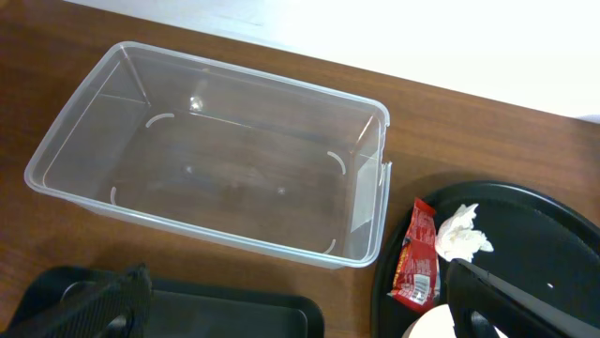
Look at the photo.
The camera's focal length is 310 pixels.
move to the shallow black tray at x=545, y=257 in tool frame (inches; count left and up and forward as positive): (-12.4, -7.9, 9.0)
